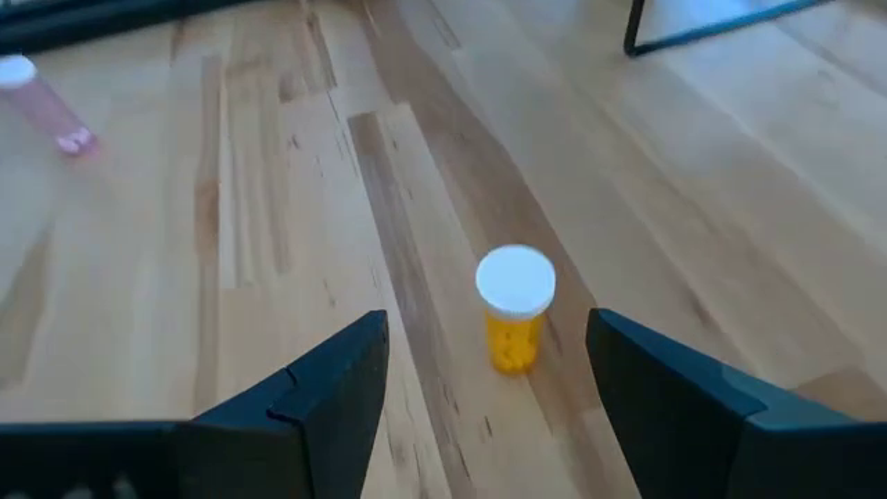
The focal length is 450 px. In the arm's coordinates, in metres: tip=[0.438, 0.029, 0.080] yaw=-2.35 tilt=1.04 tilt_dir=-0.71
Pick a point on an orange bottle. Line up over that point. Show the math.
Orange bottle: at (516, 308)
Where the gripper would land: (507, 434)
Gap right in the image ~ 0.006 m
Gap up in the image ~ 0.020 m
Image right, in the arm's axes = (cos(yaw), sin(yaw)) = (cos(-2.35), sin(-2.35)) = (-0.703, -0.711)
Image up, in the arm's axes = (-sin(yaw), cos(yaw)) = (0.711, -0.703)
Move = gap right * image right + gap up * image up = 0.006 * (-0.703, -0.711) + 0.020 * (0.711, -0.703) = (0.010, -0.018) m
Goal = tip + move = (0.438, 0.029) + (0.010, -0.018) = (0.448, 0.011) m
Length of the move = sqrt(0.010**2 + (-0.018)**2) = 0.021 m
Lined up already (within 0.02 m)? 0.021 >= 0.02, so no
